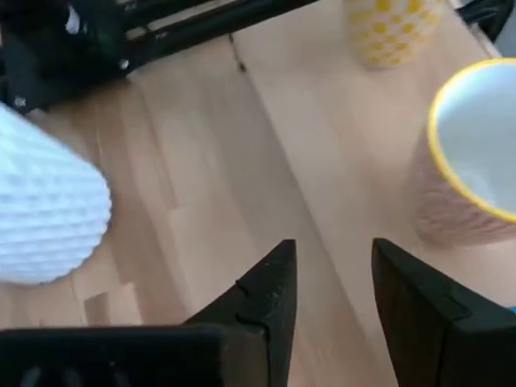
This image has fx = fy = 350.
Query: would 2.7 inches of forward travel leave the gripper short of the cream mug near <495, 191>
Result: yes
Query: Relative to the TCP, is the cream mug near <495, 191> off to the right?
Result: yes
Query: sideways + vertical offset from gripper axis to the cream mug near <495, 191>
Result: 4.5 inches to the right, 0.9 inches down
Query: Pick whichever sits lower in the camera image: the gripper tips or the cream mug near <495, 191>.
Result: the gripper tips
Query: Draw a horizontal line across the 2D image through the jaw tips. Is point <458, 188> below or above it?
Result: above
